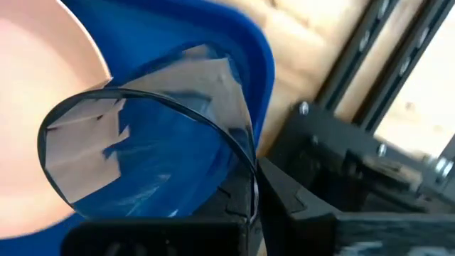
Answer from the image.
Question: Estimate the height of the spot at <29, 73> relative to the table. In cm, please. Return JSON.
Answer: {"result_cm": 2.2}

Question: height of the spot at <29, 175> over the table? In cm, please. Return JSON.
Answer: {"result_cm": 2.4}

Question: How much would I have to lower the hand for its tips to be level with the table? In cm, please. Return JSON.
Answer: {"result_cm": 15.1}

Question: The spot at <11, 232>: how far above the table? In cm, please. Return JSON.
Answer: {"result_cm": 3.9}

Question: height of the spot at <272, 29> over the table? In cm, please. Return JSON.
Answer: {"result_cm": 0.0}

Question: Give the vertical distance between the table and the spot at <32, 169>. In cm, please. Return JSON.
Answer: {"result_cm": 2.4}

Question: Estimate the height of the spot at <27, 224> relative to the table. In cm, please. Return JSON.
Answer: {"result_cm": 3.8}

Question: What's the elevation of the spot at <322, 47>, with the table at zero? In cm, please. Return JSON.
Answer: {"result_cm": 0.0}

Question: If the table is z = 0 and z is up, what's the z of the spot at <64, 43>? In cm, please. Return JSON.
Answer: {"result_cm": 2.7}

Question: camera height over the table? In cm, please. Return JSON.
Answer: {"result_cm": 25.4}

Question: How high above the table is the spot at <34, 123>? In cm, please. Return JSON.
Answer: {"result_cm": 2.2}

